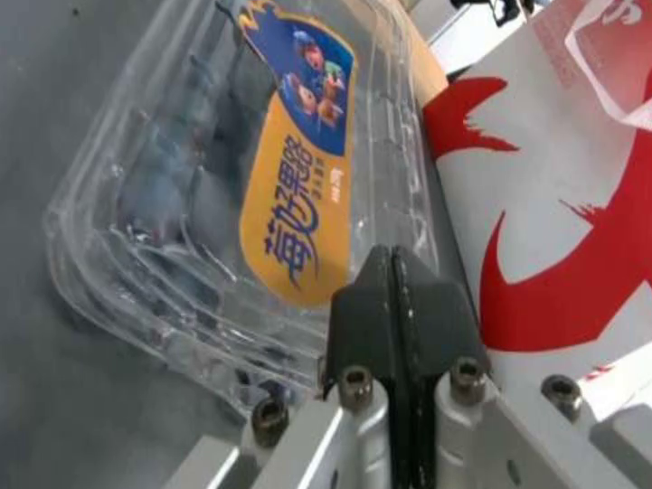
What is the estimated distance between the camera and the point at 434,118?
49.8 centimetres

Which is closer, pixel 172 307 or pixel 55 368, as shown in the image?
pixel 55 368

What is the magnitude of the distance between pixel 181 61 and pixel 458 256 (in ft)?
1.012

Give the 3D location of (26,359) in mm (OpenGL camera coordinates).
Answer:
(-68, -20, -102)

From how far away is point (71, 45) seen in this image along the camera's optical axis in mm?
146

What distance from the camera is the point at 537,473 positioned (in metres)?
0.072

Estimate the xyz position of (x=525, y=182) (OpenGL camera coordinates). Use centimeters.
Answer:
(17.8, 4.2, -38.2)

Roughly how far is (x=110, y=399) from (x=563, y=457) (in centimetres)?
10.3

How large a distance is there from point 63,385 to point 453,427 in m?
0.090

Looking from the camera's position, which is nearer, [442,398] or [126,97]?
[442,398]

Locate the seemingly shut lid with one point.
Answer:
(296, 173)

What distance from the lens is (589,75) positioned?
0.314 m

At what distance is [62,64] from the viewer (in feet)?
0.460

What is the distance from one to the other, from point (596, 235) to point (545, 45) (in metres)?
0.165

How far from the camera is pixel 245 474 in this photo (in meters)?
0.086

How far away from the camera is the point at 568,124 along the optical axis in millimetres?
366

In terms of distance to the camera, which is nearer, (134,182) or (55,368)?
(55,368)

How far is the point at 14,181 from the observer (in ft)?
0.378
